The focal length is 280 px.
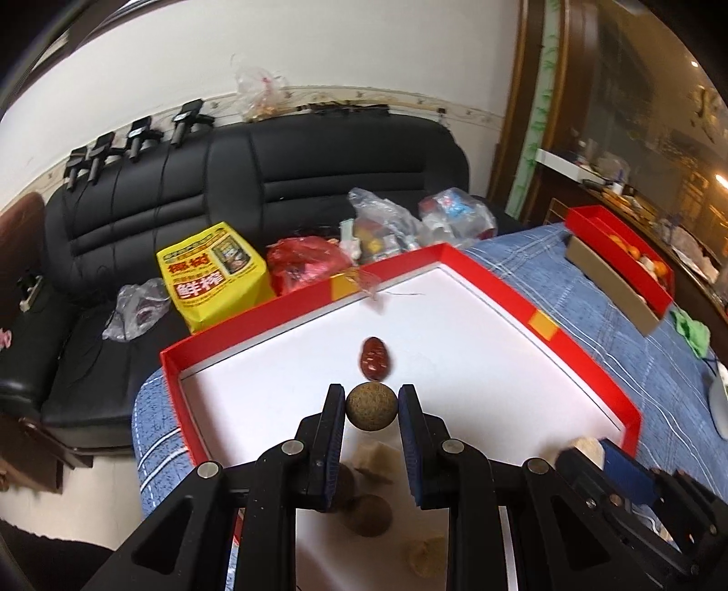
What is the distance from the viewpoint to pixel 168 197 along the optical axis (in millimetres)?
678

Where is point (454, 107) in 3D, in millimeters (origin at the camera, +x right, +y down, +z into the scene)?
(436, -1063, 1032)

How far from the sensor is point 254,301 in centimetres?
57.8

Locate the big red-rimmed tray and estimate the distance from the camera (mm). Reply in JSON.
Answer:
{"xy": [587, 359], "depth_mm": 184}

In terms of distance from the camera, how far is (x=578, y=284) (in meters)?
0.32

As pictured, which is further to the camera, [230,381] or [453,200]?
[453,200]

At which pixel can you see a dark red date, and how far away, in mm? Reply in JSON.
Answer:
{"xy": [376, 359], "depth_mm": 168}

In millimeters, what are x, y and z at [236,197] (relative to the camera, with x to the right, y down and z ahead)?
(-423, -410, 779)

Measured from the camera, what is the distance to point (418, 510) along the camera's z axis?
121 millimetres

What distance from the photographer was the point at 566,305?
0.28m

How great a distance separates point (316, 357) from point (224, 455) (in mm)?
86

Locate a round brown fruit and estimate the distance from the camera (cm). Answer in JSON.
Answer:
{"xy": [371, 406], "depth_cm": 11.4}

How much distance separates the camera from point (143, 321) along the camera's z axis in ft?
2.01

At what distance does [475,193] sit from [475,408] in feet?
4.97

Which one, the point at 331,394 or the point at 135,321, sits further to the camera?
the point at 135,321

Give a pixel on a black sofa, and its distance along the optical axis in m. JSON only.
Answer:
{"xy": [282, 182], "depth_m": 0.825}

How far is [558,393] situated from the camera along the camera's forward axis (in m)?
0.19

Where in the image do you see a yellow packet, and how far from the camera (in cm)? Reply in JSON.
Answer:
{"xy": [214, 273], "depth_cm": 58.7}

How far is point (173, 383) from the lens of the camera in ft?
0.41

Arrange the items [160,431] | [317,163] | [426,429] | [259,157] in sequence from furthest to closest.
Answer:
[317,163] > [259,157] > [160,431] > [426,429]

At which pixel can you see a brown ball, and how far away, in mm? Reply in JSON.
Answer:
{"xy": [371, 516], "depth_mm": 103}

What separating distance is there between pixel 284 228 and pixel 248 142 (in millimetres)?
335
